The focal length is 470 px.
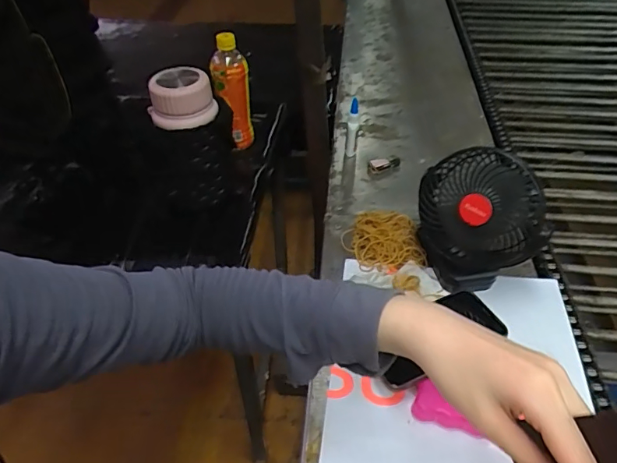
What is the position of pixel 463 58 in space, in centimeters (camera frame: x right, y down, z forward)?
(34.0, -37.9, 102.9)

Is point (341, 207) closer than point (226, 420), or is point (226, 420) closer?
point (341, 207)

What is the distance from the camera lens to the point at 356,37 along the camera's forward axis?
119.4cm

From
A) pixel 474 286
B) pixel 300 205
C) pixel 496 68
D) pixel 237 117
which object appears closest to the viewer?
pixel 474 286

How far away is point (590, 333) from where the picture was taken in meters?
0.60

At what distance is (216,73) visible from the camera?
78.3 centimetres

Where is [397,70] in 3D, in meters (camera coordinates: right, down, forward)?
(0.201, -0.362, 1.055)

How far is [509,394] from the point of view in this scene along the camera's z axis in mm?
267

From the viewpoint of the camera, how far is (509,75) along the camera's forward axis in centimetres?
109.0

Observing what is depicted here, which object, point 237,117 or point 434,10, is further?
point 434,10

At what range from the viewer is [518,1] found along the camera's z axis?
52.91 inches

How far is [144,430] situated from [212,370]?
0.22 m

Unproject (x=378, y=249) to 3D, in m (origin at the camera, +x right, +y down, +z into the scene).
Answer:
(0.099, 0.026, 0.668)

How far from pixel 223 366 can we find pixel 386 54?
0.90 metres

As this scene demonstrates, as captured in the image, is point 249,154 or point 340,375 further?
point 249,154

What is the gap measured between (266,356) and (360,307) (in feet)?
2.66

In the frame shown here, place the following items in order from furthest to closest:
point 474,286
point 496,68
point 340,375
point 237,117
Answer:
1. point 496,68
2. point 237,117
3. point 474,286
4. point 340,375

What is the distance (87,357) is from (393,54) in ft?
3.18

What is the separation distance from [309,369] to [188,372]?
98.5 centimetres

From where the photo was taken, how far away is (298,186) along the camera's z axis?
5.469 ft

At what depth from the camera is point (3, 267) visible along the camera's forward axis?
0.27 meters

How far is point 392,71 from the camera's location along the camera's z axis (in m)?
1.05
